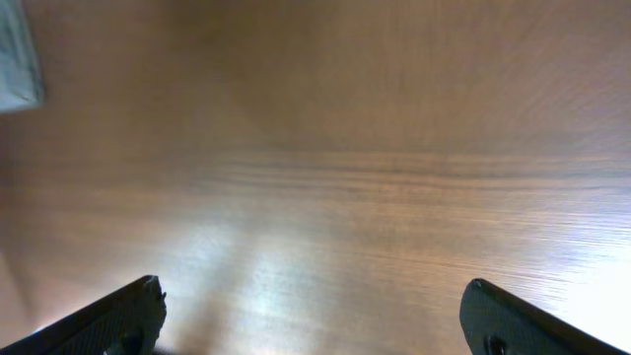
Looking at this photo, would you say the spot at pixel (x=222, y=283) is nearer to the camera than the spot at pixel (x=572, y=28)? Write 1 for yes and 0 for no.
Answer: 0
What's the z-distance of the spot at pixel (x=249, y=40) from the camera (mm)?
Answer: I'd say 329 mm.
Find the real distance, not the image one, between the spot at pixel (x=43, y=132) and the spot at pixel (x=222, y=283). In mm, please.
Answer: 423 mm
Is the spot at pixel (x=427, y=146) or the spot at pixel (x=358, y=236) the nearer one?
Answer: It's the spot at pixel (x=427, y=146).
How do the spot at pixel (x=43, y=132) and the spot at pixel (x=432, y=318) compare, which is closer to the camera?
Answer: The spot at pixel (x=432, y=318) sits closer.
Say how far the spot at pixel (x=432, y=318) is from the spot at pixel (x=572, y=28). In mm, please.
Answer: About 265 mm, straight-line.
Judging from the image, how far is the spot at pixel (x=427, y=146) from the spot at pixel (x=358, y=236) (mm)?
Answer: roughly 114 mm
